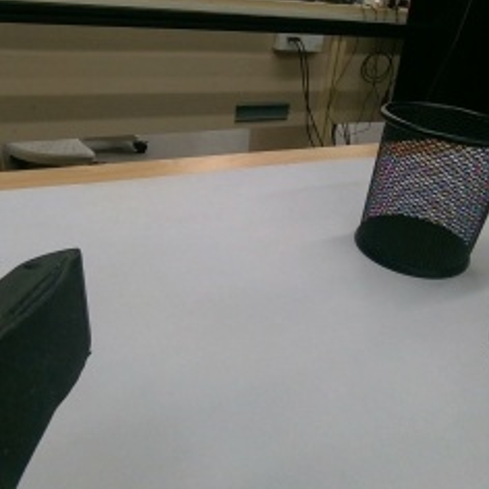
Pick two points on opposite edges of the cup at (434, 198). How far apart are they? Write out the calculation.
Physical size ≈ 12.3 cm
Opposite edges: (417, 277), (454, 109)
Size in the image = √((454 − 417)² + (277 − 109)²) = 172 px
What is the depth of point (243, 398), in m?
0.203
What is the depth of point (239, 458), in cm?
17.7
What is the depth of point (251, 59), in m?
1.467
